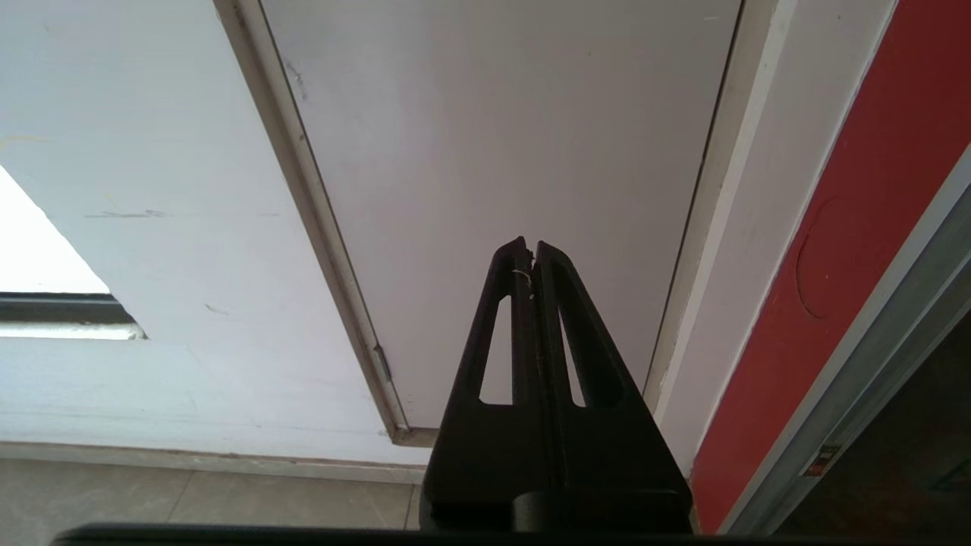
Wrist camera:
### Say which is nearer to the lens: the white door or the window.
white door

